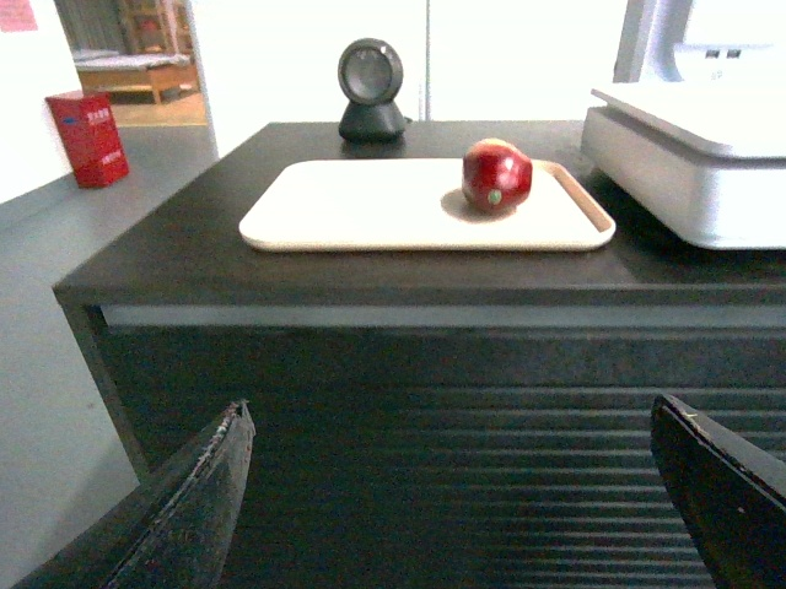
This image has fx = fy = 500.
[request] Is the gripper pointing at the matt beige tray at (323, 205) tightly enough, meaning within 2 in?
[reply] Nope
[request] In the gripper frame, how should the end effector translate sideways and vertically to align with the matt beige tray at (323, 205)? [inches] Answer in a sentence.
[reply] The gripper should go 3.3 in to the left and 3.5 in down.
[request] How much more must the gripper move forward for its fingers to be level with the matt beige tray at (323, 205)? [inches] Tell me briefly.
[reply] 15.0 in ahead.
